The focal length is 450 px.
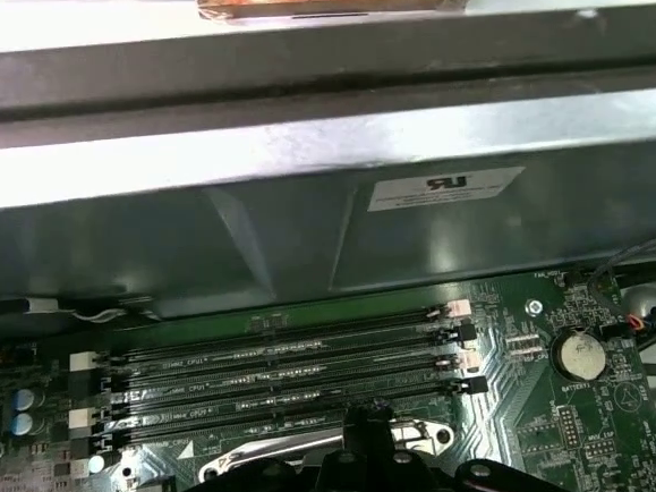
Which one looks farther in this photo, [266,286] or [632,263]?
[632,263]

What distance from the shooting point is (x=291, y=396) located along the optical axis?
0.185 meters

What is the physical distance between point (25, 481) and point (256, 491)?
12.8cm

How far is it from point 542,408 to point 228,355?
5.36 inches

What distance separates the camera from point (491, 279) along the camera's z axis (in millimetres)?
204

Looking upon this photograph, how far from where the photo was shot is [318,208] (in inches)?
3.79

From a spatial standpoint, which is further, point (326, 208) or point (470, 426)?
point (470, 426)

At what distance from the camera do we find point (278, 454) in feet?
0.582

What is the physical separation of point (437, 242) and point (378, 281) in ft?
0.161

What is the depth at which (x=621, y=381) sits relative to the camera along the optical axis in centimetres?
19.4

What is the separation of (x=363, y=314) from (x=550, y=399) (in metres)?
0.089

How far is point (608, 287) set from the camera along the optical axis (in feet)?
0.673

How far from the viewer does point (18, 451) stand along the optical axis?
0.577ft

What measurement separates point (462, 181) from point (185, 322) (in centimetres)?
14.1

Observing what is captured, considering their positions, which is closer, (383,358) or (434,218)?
(434,218)

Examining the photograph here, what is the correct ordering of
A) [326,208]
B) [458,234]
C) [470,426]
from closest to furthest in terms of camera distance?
1. [326,208]
2. [458,234]
3. [470,426]

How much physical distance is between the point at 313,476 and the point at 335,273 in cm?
6.7

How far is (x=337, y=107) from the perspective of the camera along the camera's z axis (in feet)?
0.173

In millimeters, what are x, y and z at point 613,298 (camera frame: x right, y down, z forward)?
(133, 24, 203)

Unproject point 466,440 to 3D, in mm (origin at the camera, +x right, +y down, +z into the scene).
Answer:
(58, 81, 184)

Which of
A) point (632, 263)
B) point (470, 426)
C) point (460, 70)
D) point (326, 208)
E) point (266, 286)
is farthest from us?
point (632, 263)

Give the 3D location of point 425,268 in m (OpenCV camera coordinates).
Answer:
(0.037, 0.008, 0.169)

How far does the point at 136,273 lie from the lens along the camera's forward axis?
133mm
